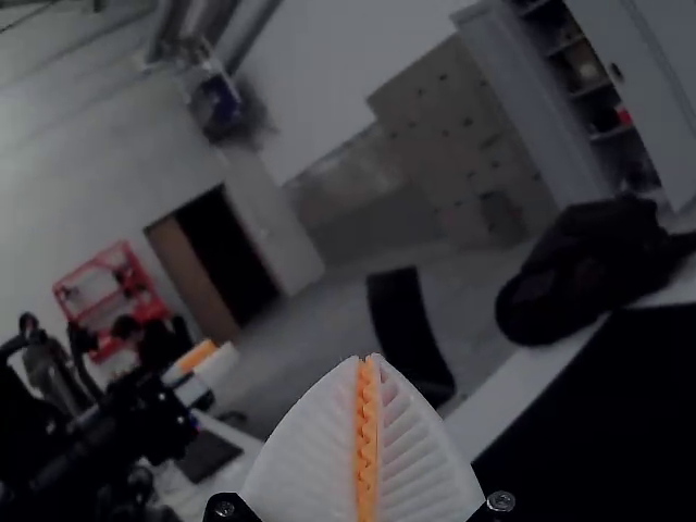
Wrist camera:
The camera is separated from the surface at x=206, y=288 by 7.91 m.
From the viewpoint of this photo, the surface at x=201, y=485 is 1.40 m away.
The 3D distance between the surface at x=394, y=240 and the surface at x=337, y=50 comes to 2.45 m.
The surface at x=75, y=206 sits 6.92 m from the camera.
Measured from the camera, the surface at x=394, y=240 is 7.36 m away.
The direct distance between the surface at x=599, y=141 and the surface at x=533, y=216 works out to 1.01 m.
